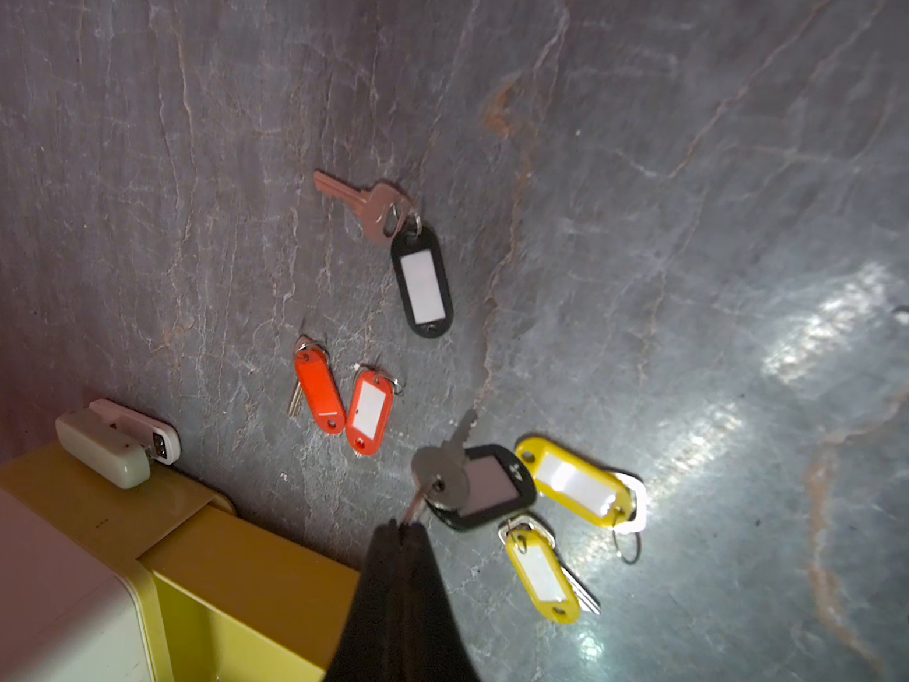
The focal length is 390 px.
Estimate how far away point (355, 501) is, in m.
0.236
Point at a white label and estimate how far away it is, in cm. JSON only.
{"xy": [418, 267], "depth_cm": 17.6}
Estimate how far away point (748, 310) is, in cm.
13.0
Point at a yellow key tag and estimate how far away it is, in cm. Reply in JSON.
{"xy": [531, 554], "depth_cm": 18.6}
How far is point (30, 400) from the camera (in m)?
0.421
